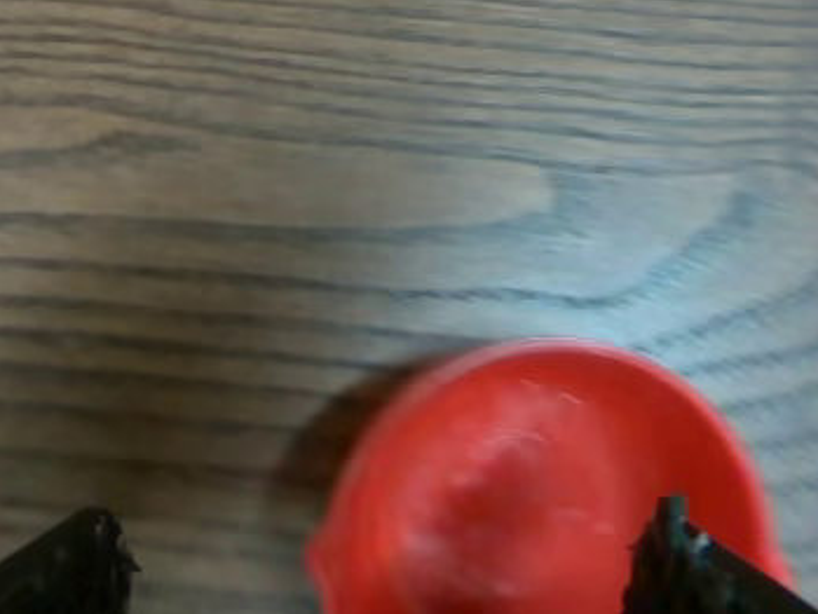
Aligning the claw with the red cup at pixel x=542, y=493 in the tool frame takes 0.027 m right and 0.021 m down.
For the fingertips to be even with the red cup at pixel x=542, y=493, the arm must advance 0.034 m.
